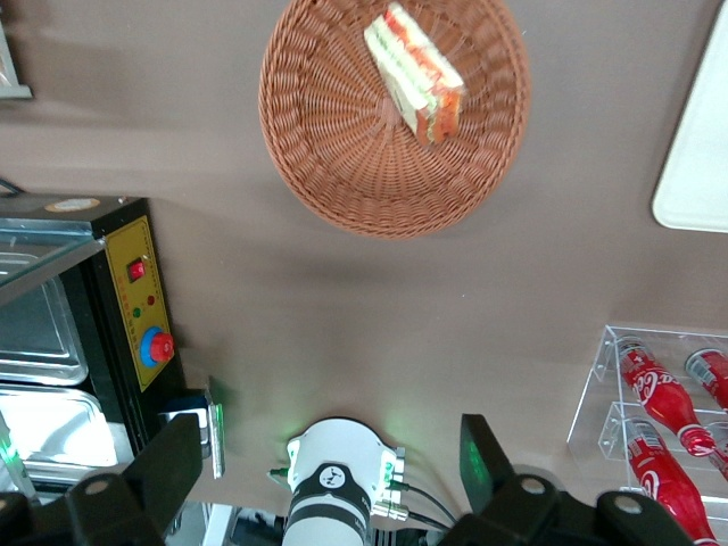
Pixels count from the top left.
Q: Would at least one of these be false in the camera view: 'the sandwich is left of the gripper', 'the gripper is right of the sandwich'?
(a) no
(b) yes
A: b
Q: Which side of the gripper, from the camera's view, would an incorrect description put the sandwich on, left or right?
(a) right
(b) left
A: b
